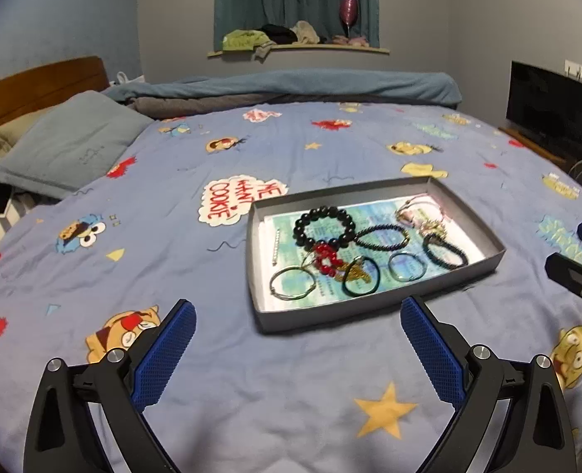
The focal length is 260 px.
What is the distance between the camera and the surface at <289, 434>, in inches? 5.9in
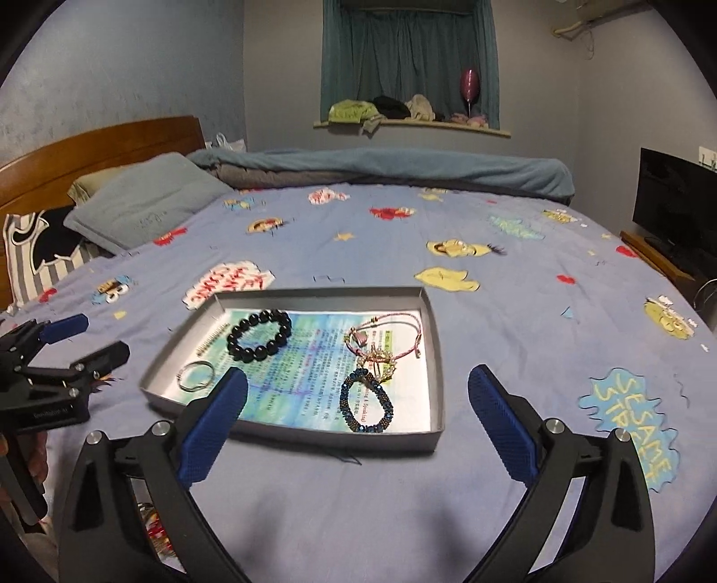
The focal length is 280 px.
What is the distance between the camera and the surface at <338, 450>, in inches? 7.5in
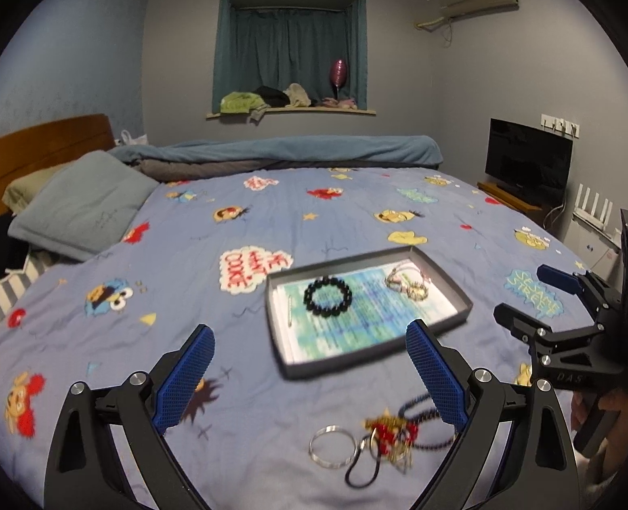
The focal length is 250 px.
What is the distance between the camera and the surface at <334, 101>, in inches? 91.2in
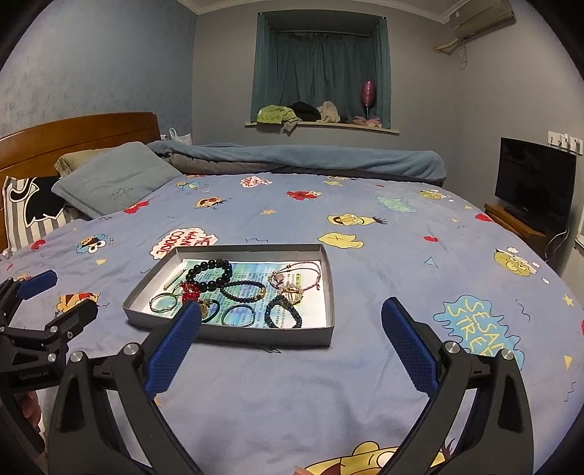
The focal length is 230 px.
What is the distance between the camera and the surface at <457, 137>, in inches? 67.0in
